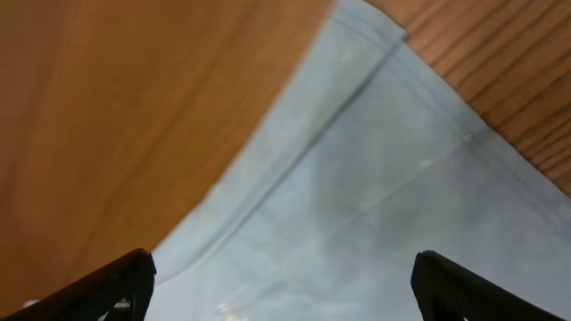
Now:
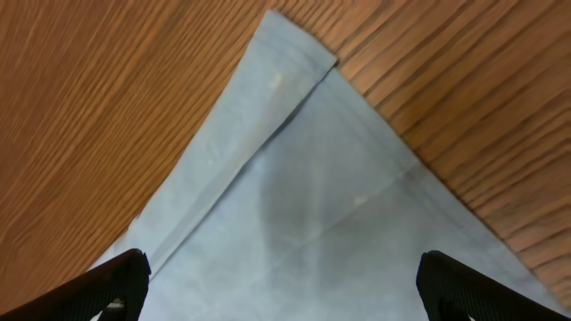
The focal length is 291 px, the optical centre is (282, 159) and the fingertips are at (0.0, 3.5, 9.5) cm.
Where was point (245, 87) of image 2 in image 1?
[318, 64]
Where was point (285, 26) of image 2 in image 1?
[357, 4]
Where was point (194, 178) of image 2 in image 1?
[268, 148]
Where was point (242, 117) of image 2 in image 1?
[314, 91]
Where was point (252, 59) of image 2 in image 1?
[326, 36]
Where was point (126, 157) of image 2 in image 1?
[207, 132]
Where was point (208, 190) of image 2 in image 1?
[280, 159]
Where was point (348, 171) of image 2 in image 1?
[414, 137]
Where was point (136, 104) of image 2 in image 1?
[216, 86]
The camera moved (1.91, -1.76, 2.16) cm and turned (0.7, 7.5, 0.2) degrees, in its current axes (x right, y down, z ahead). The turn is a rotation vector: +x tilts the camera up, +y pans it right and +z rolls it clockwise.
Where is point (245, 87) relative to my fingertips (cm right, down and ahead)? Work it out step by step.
Match in image 1: (318, 64)
Lens distortion: small
Corrected for the turn = (318, 64) rotated by (-0.7, -7.5, -0.2) degrees = (279, 69)
Disparity in x = 279 - 245 = 34 px
Pixels from centre = 279 - 282 = -3 px
Depth = (focal length * move right - pixels from centre * move ahead) / disparity = (291 * 1.91 - (-3) * 2.16) / 34 = (555.81 - (-6.48)) / 34 = 562.29 / 34 = 16.5 cm
Right of the camera = (x - centre x) * depth / focal length = (245 - 282) * 16.5 / 291 = -2.1 cm
Down from the camera = (y - centre y) * depth / focal length = (87 - 159) * 16.5 / 291 = -4.1 cm
Offset = (right, down, depth) - fingertips = (-2.1, -4.1, 16.5) - (0.0, 3.5, 9.5) = (-2.1, -7.6, 7.0) cm
If I closed now, would that point be between the fingertips? no
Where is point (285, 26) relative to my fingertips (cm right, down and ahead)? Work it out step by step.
Match in image 1: (357, 4)
Lens distortion: small
Corrected for the turn = (357, 4) rotated by (-0.7, -7.5, -0.2) degrees = (317, 12)
Disparity in x = 317 - 285 = 32 px
Pixels from centre = 317 - 282 = 35 px
Depth = (focal length * move right - pixels from centre * move ahead) / disparity = (291 * 1.91 - 35 * 2.16) / 32 = (555.81 - 75.6) / 32 = 480.21 / 32 = 15.0 cm
Right of the camera = (x - centre x) * depth / focal length = (285 - 282) * 15.0 / 291 = 0.2 cm
Down from the camera = (y - centre y) * depth / focal length = (26 - 159) * 15.0 / 291 = -6.9 cm
Offset = (right, down, depth) - fingertips = (0.2, -6.9, 15.0) - (0.0, 3.5, 9.5) = (0.2, -10.4, 5.5) cm
If I closed now, would that point be between the fingertips? no
